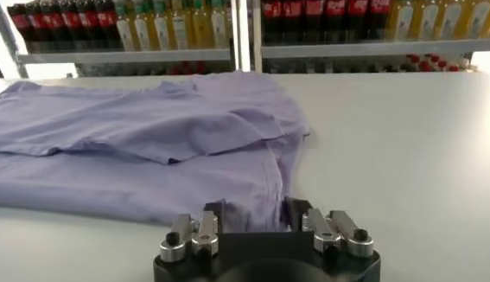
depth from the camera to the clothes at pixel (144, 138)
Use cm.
32.3 cm

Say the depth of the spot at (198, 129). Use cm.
32.4 cm

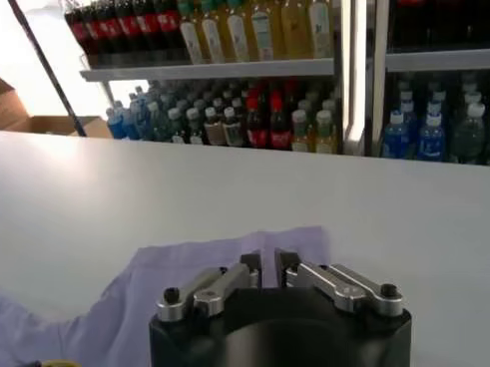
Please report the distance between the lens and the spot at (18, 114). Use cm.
244.2 cm

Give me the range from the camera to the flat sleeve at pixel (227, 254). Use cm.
25.4 cm

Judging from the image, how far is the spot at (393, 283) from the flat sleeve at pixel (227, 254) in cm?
11.9 cm

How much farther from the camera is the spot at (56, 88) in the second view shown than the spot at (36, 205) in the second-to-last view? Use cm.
86.8 cm

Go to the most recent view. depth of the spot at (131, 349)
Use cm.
20.6 cm

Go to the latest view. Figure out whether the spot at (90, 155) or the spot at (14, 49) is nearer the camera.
the spot at (90, 155)

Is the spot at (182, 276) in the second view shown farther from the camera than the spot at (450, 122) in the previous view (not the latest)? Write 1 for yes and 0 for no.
0

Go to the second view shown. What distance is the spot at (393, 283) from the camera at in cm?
20.5 cm

